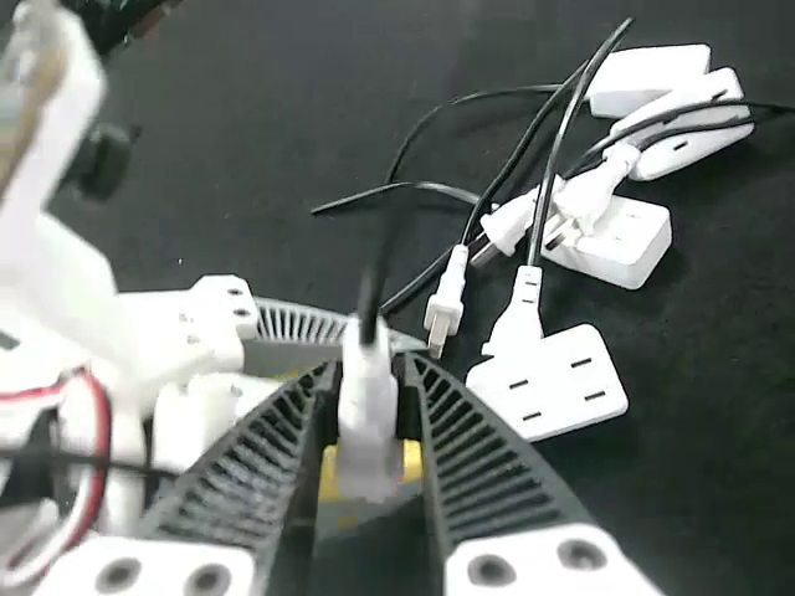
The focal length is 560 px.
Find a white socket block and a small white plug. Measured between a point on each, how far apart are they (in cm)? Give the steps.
White socket block: at (627, 242), depth: about 20.6 cm
Small white plug: at (445, 307), depth: about 22.0 cm
Offset across the image: about 6.9 cm
Depth offset = 22.0 - 20.6 = 1.4 cm
Distance = sqrt(offset across the image^2 + depth offset^2) = sqrt(6.9^2 + 1.4^2) = 7.0 cm
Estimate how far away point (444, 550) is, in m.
0.077
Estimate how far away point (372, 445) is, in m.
0.119
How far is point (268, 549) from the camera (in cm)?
7.8
